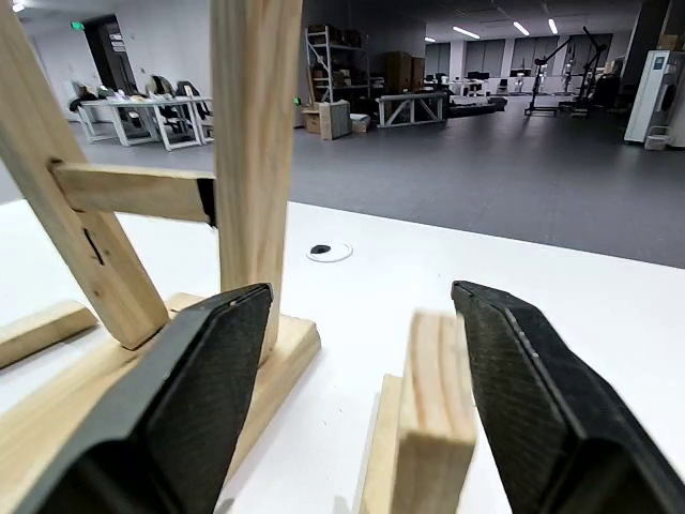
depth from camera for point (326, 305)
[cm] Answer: 30.9 cm
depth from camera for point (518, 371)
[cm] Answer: 6.5 cm
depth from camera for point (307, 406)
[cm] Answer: 21.4 cm
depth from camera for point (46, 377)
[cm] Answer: 24.5 cm
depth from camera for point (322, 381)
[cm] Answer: 23.1 cm
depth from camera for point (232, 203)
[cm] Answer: 14.6 cm
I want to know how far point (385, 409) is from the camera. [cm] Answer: 20.0 cm
